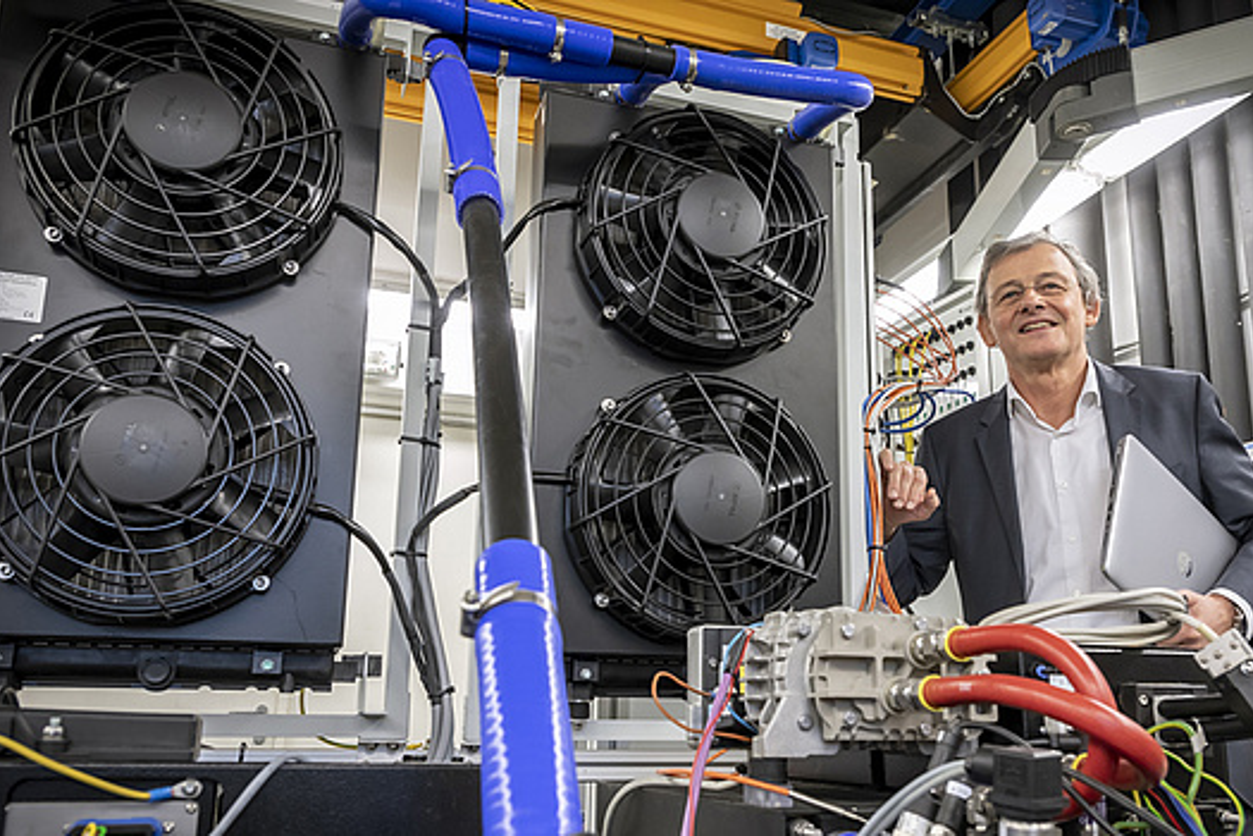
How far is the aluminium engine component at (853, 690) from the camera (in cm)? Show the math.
Edges: (741, 691), (985, 661)
True span ≈ 19.5 cm
Apparent span = √((985 - 741)² + (691 - 661)²) = 246 px
Focal length ≈ 1090 px
Depth = focal length × true span / apparent span = 1090 × 19.5 / 246 = 86.4 cm
